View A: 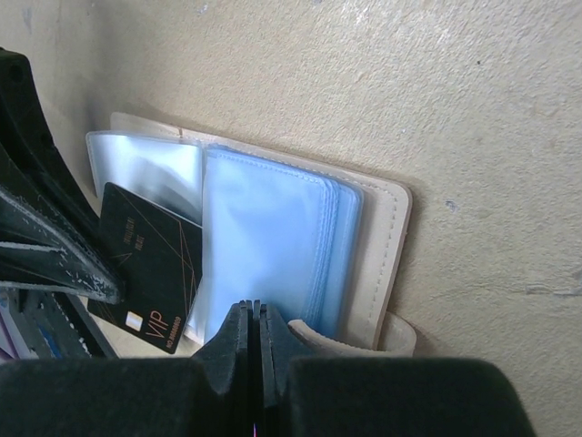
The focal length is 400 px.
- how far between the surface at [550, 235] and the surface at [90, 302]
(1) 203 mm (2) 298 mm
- 1
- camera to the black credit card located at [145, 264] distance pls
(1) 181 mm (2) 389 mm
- 1
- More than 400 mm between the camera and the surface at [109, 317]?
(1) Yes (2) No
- 2
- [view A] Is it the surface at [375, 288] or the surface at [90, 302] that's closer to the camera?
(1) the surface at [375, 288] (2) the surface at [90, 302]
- 1
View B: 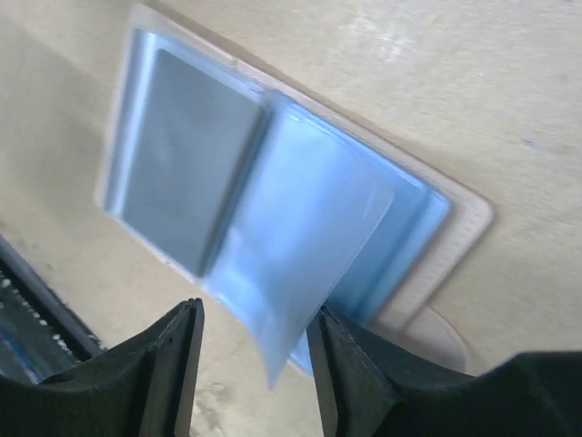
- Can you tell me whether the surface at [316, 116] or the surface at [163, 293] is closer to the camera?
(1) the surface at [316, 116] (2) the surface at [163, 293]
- 1
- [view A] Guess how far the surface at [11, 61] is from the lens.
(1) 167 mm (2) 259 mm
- 1
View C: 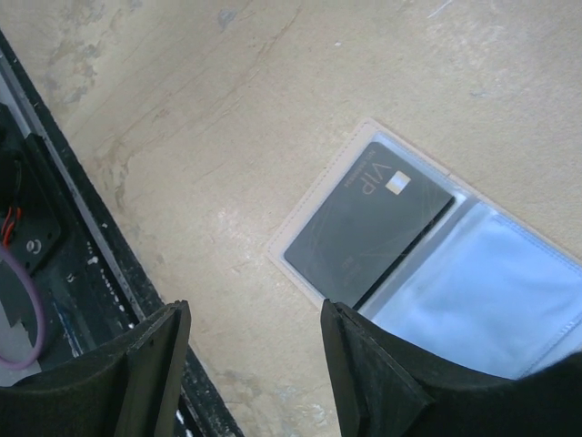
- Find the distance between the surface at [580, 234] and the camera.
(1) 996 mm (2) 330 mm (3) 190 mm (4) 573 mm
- 3
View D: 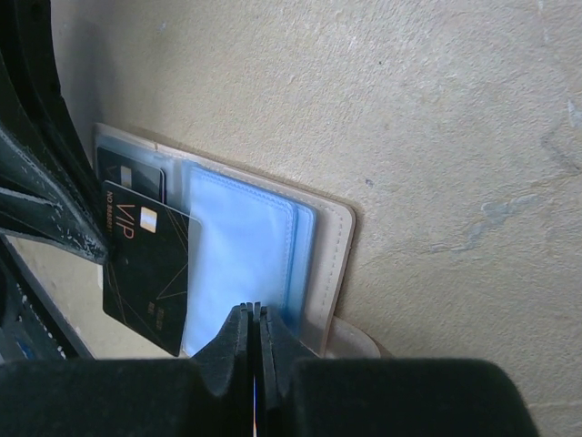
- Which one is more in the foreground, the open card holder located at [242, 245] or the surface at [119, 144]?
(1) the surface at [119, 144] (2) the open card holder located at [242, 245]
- 2
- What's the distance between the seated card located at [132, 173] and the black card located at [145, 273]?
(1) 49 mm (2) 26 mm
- 1
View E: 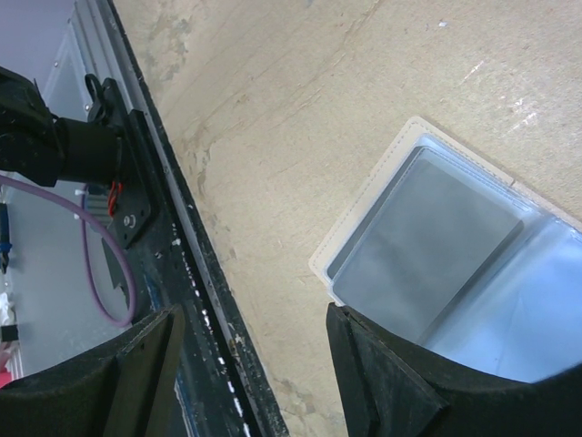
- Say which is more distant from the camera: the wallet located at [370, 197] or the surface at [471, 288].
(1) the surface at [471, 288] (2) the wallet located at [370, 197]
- 2
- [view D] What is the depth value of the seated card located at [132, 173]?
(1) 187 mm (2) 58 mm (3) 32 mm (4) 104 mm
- 1
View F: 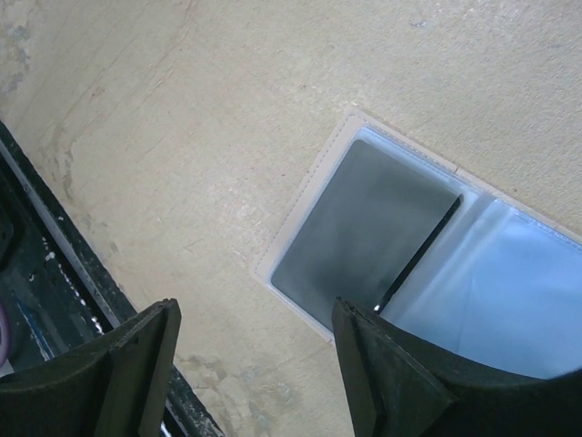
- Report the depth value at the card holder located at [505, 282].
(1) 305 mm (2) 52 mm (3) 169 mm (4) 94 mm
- 3
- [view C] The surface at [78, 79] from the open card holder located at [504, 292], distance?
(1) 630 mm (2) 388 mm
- 2
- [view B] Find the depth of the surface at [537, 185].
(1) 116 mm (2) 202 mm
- 1
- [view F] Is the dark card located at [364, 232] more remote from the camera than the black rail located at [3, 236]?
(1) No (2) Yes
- 1
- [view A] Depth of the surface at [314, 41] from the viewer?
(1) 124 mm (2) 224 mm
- 1
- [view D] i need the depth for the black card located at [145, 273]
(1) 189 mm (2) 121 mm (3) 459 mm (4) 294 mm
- 1
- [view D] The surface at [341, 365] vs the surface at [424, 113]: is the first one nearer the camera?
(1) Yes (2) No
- 1
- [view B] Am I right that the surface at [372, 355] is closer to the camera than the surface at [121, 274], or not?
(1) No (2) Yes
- 2
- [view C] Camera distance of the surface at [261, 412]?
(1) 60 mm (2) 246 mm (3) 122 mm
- 2
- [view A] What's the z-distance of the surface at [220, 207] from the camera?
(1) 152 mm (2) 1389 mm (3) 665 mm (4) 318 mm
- 1
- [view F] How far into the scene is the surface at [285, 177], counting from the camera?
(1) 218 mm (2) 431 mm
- 1
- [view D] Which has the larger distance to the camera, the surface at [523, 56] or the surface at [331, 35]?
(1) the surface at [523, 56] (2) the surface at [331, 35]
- 2
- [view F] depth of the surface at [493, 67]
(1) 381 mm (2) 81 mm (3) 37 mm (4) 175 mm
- 4
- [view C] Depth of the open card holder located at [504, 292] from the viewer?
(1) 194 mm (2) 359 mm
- 1
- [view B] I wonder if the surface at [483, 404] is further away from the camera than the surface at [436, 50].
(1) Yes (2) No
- 2
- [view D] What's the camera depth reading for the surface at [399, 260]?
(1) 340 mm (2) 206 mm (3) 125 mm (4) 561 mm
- 3
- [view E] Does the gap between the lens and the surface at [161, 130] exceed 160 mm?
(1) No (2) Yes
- 2
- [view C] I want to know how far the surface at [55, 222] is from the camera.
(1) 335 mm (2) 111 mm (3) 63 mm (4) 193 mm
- 1
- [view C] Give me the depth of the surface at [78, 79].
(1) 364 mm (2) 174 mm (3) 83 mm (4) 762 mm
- 1
